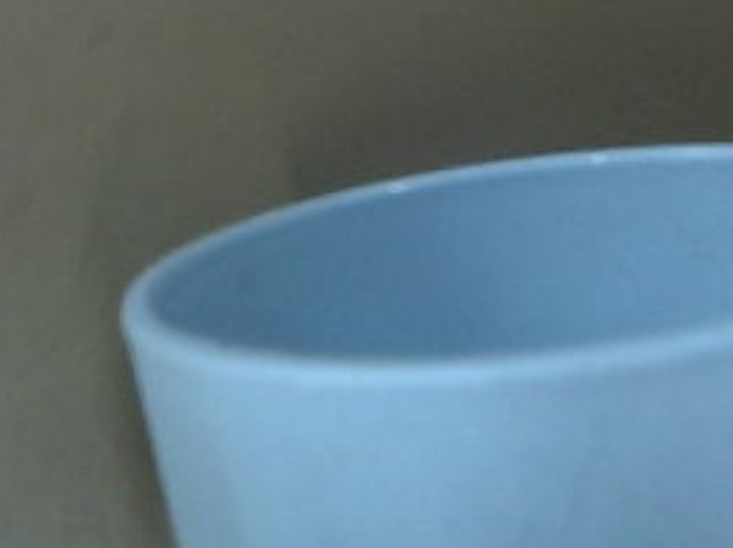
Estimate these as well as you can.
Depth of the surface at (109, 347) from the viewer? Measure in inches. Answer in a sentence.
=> From the viewpoint of this photo, the surface at (109, 347) is 6.5 in away.
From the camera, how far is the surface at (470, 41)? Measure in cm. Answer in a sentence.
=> In this image, the depth of the surface at (470, 41) is roughly 16.3 cm.
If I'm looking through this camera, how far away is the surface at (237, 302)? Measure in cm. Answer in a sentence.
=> From where the picture was taken, the surface at (237, 302) is about 15.6 cm away.
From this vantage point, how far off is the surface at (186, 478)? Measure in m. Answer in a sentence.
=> The estimated depth of the surface at (186, 478) from the camera is 0.111 m.
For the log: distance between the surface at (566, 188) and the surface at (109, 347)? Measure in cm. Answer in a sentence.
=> The segment joining the surface at (566, 188) and the surface at (109, 347) has a length of 5.9 cm.
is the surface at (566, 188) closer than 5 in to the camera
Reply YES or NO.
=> NO
